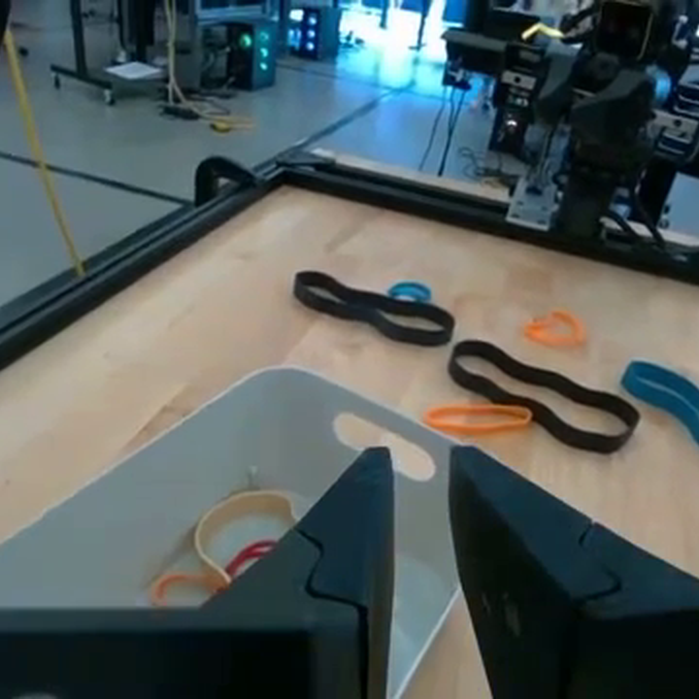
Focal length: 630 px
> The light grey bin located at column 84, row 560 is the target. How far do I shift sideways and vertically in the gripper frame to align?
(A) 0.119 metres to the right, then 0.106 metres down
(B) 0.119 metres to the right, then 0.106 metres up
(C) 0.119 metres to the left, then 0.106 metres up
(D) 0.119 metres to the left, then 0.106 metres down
D
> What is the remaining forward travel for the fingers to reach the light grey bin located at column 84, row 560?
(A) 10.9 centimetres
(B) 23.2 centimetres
A
